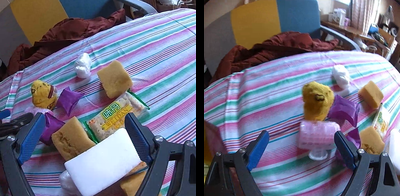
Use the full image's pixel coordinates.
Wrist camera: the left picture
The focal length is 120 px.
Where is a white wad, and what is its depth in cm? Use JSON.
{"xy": [82, 65], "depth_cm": 29.0}
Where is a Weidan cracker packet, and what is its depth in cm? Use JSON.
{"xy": [114, 117], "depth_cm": 18.9}
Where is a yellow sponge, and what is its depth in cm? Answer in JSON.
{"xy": [72, 139], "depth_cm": 17.8}
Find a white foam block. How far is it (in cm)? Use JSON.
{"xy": [104, 162], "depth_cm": 11.9}
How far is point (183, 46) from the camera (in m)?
0.228
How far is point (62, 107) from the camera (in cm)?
24.6
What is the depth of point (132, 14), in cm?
108.6
